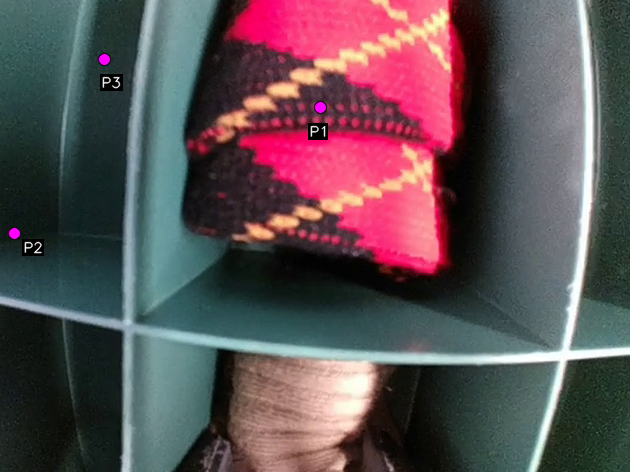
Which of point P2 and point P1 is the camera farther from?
point P2
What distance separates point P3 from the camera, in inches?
4.0
